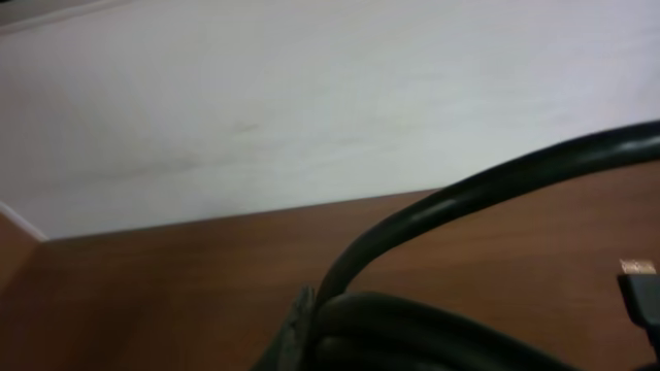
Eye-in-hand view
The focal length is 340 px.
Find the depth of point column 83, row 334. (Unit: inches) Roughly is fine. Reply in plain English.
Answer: The camera is separated from point column 83, row 334 by 19 in.
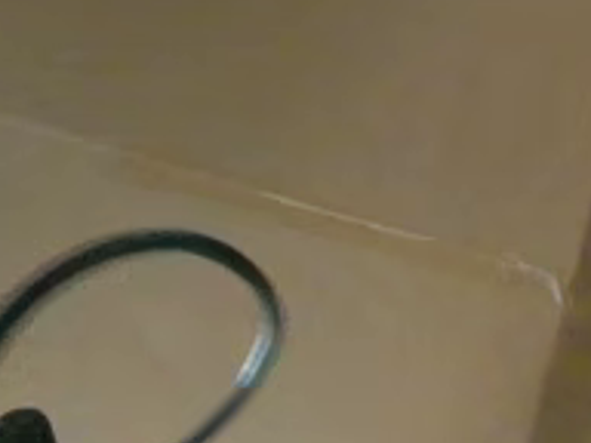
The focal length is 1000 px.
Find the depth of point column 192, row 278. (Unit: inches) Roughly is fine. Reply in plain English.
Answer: The camera is separated from point column 192, row 278 by 38 in.
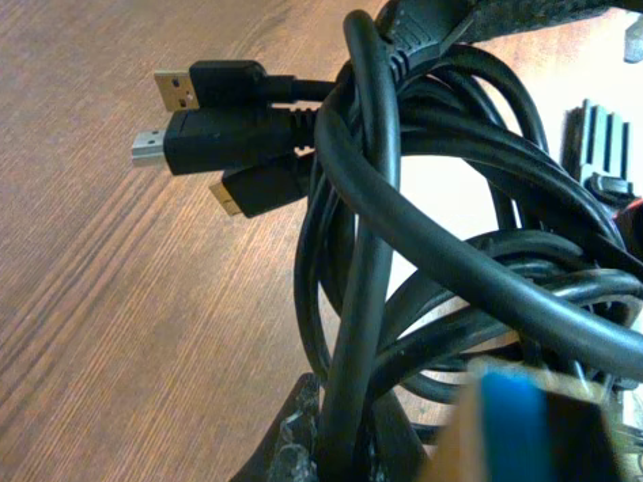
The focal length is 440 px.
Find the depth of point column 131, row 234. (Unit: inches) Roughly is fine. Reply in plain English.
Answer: The camera is separated from point column 131, row 234 by 13 in.
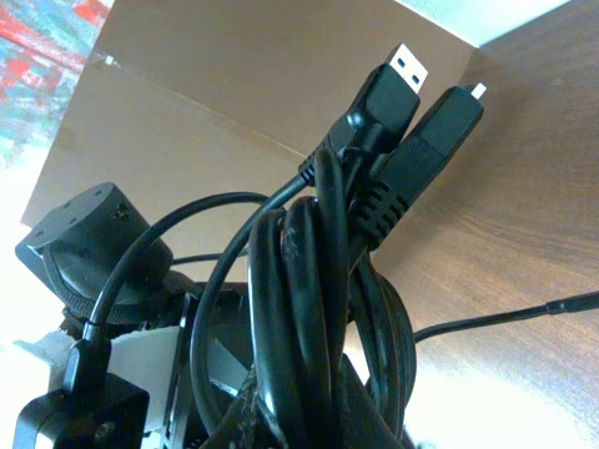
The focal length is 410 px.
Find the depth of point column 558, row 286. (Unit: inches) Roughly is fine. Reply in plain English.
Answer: The camera is separated from point column 558, row 286 by 18 in.
